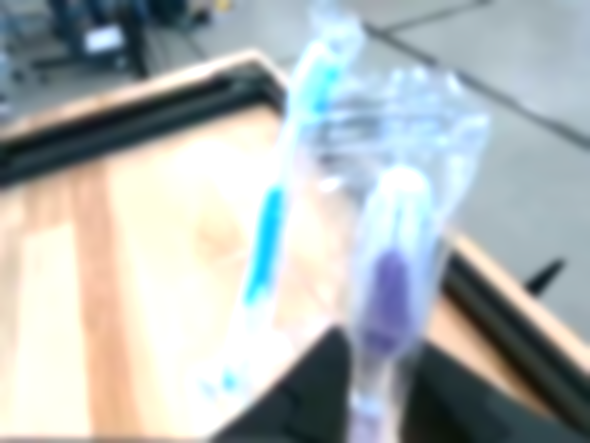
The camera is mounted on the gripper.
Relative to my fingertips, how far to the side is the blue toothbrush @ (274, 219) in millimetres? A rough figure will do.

left: 35 mm

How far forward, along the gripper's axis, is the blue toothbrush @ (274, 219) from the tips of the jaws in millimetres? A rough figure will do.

approximately 122 mm

